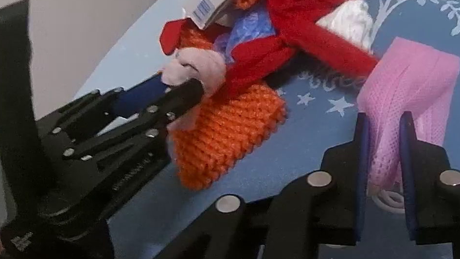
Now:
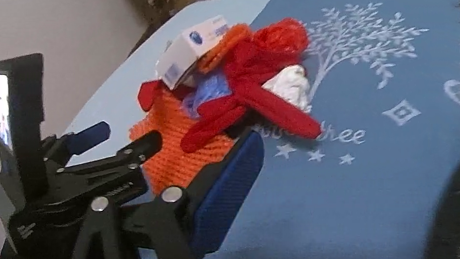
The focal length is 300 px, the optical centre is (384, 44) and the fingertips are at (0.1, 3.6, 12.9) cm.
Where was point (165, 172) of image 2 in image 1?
[191, 135]
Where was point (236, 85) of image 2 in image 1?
[282, 23]
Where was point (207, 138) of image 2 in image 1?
[243, 88]
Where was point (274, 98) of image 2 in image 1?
[331, 37]
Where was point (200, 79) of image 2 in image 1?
[236, 17]
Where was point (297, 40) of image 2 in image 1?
out of view
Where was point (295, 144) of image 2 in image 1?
[353, 98]
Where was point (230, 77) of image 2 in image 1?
[274, 14]
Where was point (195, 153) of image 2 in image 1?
[227, 105]
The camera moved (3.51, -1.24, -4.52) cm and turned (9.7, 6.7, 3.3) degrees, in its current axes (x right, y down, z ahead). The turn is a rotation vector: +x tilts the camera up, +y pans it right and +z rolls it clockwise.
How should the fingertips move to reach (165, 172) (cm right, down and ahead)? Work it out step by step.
Match in image 1: (191, 135)
Lens distortion: too large to triangulate
Depth by eye ≈ 20.1 cm
Right of the camera ≈ -20.1 cm
Down from the camera ≈ 11.7 cm
Offset = (right, down, depth) - fingertips = (-20.1, 11.7, 20.1) - (0.1, 3.6, 12.9) = (-20.2, 8.1, 7.2) cm
Would the fingertips close on that exact spot? no
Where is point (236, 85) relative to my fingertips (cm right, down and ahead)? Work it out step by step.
Match in image 1: (282, 23)
Lens distortion: too large to triangulate
Depth by eye ≈ 24.2 cm
Right of the camera ≈ -13.2 cm
Down from the camera ≈ 3.7 cm
Offset = (right, down, depth) - fingertips = (-13.2, 3.7, 24.2) - (0.1, 3.6, 12.9) = (-13.3, 0.1, 11.3) cm
Would the fingertips close on that exact spot? no
